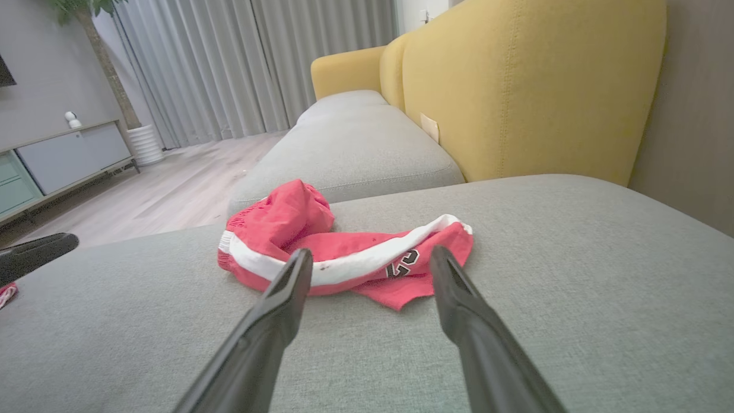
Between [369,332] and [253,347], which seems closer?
[253,347]

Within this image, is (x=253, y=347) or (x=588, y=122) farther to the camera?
(x=588, y=122)

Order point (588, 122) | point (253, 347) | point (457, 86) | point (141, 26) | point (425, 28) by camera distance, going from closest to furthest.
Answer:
point (253, 347) → point (588, 122) → point (457, 86) → point (425, 28) → point (141, 26)

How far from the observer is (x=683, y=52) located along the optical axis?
48.3 cm

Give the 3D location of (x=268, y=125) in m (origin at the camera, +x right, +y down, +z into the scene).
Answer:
(-1.204, -0.983, 3.674)

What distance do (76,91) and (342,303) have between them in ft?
12.046

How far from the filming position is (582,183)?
0.417m

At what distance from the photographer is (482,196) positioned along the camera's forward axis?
40.1cm

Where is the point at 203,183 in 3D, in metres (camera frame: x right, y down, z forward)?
(-1.145, -0.162, 2.058)

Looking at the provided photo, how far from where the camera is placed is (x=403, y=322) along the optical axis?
0.693 feet

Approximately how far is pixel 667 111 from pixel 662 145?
5.9 cm

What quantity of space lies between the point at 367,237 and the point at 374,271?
4.9 centimetres

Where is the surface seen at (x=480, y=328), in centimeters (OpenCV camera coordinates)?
(2.9, 3.1, 7.1)

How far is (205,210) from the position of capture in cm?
157.2

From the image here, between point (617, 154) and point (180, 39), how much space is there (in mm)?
4069

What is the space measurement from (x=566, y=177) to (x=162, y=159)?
12.107ft

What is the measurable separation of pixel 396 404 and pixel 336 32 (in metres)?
3.793

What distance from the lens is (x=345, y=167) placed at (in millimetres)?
684

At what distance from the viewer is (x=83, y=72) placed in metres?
2.700

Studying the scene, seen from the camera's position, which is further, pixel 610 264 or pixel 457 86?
pixel 457 86

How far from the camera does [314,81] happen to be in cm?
278.6

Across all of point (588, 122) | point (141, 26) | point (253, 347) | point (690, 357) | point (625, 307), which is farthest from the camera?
point (141, 26)

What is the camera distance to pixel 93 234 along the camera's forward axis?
1.516 m
